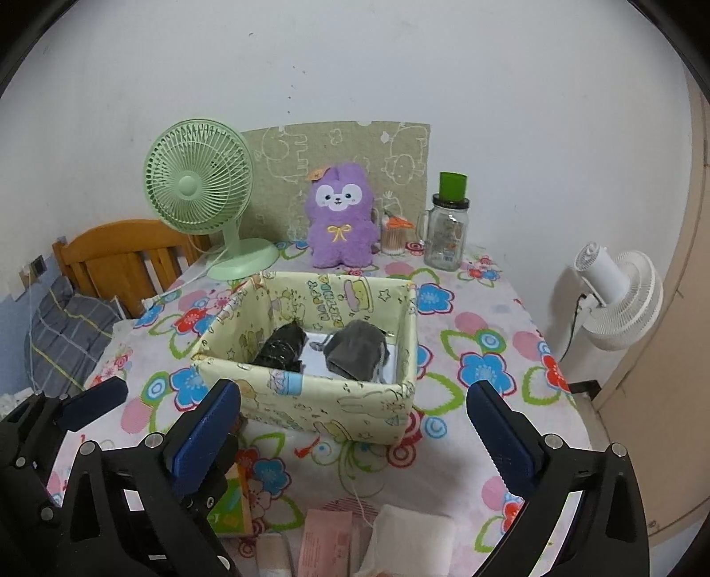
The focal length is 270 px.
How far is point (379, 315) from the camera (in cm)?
32.5
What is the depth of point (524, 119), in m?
0.421
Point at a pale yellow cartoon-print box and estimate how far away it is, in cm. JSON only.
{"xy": [344, 409], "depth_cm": 20.5}
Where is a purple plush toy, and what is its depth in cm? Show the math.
Pixel: (344, 235)
Edges: (309, 219), (370, 214)
Apparent size = sqrt((370 - 309)**2 + (219 - 214)**2) = 61 px
Physical size ~ 12.1 cm
Distance = focal length * physical size / apparent size = 270 * 12.1 / 61 = 53.6 cm
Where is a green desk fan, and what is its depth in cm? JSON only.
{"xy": [198, 171], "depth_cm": 34.6}
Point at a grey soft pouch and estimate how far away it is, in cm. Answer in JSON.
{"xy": [356, 353], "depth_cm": 27.8}
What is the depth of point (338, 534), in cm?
16.7
